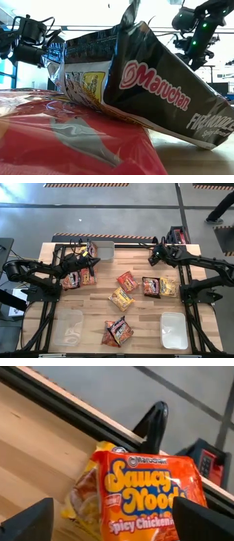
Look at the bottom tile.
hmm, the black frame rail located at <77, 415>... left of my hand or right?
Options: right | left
left
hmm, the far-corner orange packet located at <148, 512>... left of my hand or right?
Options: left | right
right
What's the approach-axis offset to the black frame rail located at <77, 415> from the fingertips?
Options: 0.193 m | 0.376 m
0.193 m
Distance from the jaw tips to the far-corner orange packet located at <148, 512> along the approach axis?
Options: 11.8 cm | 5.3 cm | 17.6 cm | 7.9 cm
7.9 cm
